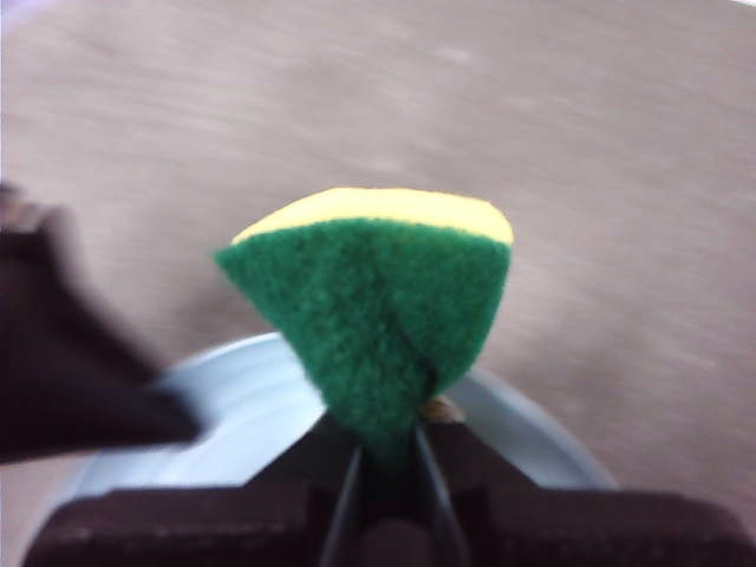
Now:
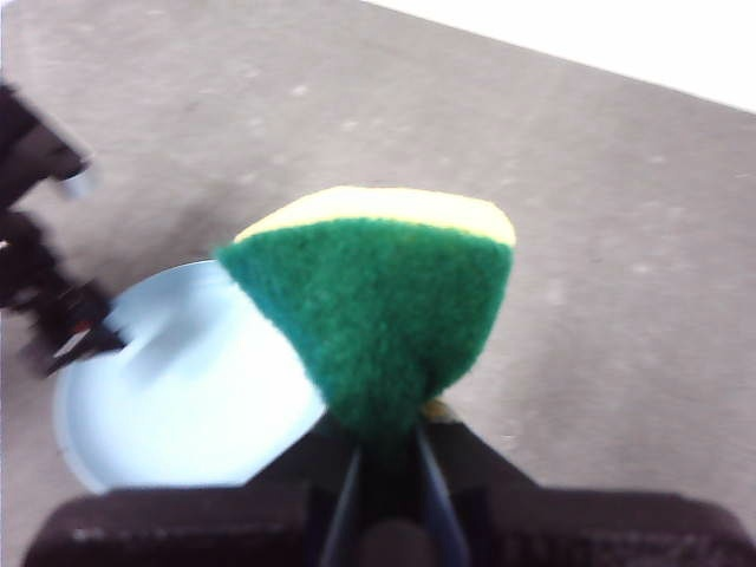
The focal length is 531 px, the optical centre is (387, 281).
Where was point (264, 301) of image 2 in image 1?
moved
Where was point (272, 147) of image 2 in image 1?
[424, 121]
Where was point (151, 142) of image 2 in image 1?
[278, 108]
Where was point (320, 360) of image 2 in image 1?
moved
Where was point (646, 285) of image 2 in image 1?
out of view
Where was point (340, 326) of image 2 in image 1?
moved
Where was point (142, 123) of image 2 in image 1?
[270, 85]
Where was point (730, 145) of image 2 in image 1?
out of view
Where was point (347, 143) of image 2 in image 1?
[524, 121]
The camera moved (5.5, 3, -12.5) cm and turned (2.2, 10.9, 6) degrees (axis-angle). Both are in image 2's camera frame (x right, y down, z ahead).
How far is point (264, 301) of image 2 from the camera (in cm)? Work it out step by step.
Match in image 1: it moved, so can't triangulate
Depth by eye ≈ 10.0 cm
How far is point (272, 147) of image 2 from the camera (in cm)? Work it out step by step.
Match in image 1: (424, 121)
Lens distortion: small
With the camera's turn undone = (424, 121) rotated by (-2.2, -10.9, -6) degrees = (307, 144)
Shift in x = 307 − 272 = 35 px
Pixels from centre = 307 − 387 = -80 px
Depth = (focal length × move right − pixels from centre × move ahead) ÷ shift = (531 × 5.5 − (-80) × (-12.5)) ÷ 35 = (2920.5 − 1000) ÷ 35 = 1920.5 ÷ 35 = 54.9 cm
